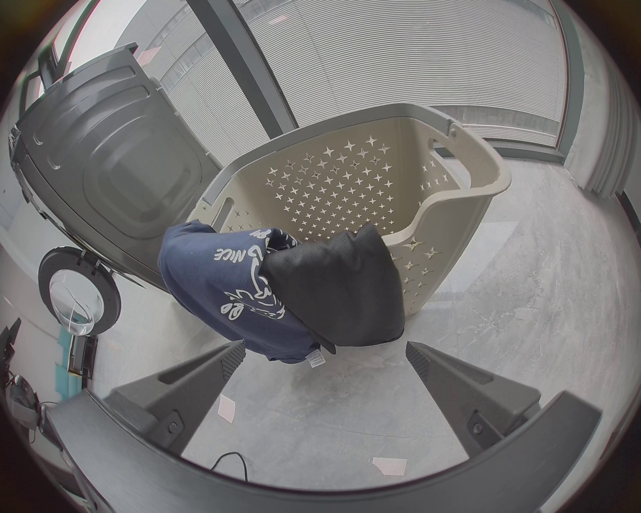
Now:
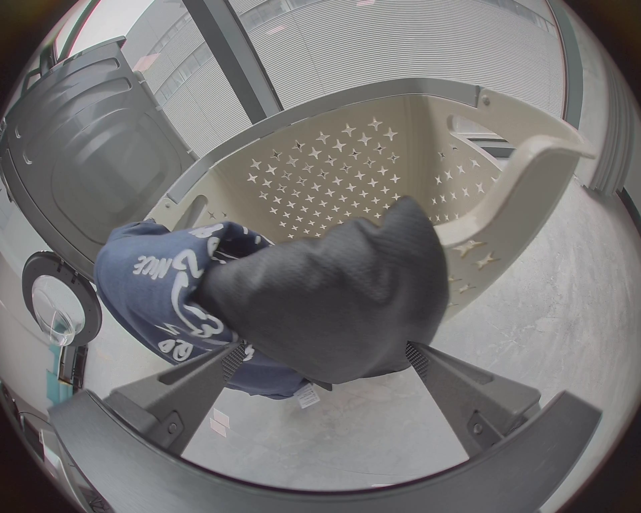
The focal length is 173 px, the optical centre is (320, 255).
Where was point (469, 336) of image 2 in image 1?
[450, 317]
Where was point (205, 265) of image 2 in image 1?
[264, 254]
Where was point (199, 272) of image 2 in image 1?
[262, 257]
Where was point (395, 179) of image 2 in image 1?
[388, 184]
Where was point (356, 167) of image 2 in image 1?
[356, 175]
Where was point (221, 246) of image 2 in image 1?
[269, 243]
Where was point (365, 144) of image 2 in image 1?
[363, 157]
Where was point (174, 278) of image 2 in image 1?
[251, 261]
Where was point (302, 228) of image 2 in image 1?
[311, 223]
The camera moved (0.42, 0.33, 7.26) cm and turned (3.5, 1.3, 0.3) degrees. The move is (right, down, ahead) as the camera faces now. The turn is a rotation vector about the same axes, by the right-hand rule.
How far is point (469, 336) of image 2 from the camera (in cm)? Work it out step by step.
In image 1: (450, 317)
Lens distortion: too large to triangulate
Depth by eye ≈ 25.0 cm
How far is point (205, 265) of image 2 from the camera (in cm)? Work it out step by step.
In image 1: (264, 254)
Lens distortion: too large to triangulate
Depth by eye ≈ 7.4 cm
